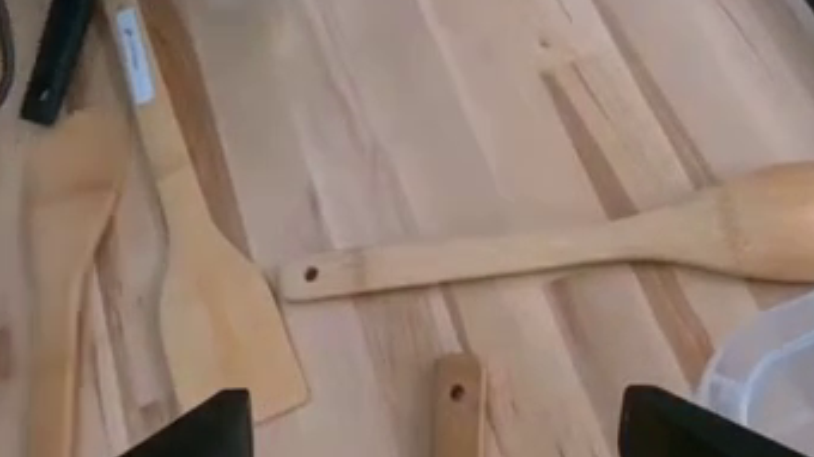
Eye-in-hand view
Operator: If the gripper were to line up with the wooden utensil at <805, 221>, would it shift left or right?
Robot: right
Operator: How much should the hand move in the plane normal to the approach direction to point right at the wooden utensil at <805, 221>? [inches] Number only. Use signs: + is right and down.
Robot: (7.3, 1.7)
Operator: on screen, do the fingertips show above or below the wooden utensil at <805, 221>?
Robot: below
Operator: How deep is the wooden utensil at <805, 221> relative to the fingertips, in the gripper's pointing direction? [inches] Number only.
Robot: 9.7
